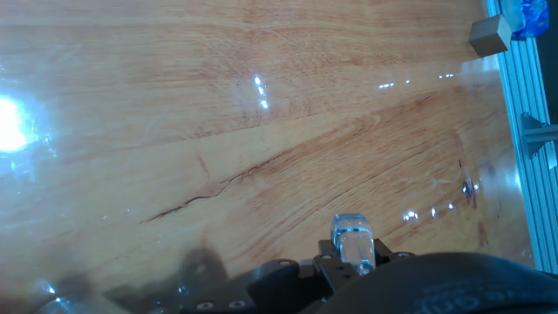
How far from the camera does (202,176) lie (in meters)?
0.361

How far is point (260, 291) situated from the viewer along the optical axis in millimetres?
118

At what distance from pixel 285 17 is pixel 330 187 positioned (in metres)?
0.201

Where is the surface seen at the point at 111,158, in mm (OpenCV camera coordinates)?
(-137, 0, 312)

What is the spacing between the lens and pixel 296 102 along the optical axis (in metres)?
0.442

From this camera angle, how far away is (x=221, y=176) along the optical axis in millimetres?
373

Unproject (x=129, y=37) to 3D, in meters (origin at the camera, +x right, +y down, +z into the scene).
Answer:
(-0.129, -0.100, 0.330)

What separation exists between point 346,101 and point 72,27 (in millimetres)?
310

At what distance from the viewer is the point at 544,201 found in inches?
34.75

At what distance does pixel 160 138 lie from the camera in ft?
1.112

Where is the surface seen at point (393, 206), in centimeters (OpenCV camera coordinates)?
(14.9, 6.5, 53.9)

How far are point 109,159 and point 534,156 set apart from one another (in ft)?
2.870

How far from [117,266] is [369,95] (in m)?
0.368

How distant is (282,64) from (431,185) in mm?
317

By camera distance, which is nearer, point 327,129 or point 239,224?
point 239,224

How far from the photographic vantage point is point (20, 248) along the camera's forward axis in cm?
26.9

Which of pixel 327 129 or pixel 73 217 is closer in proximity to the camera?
pixel 73 217

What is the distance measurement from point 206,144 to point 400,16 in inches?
15.23

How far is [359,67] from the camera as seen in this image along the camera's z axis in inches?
20.40

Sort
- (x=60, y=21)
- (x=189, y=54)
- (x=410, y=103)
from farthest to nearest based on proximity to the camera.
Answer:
(x=410, y=103), (x=189, y=54), (x=60, y=21)

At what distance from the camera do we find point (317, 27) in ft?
1.558

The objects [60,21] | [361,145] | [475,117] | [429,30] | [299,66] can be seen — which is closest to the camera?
[60,21]

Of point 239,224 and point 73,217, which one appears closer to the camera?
point 73,217
